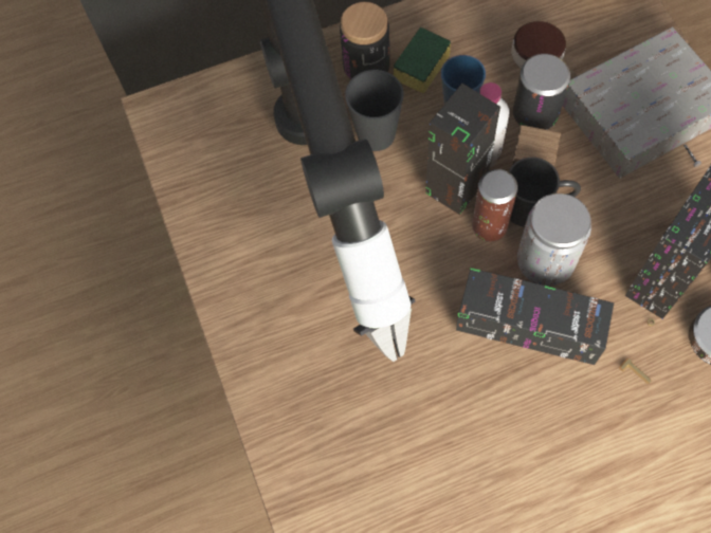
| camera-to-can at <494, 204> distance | 4 feet |
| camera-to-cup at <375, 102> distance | 5 feet |
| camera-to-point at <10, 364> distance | 7 feet |
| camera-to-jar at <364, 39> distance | 4 feet |
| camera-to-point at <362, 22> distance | 4 feet |
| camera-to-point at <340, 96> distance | 3 feet |
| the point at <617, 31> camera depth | 5 feet |
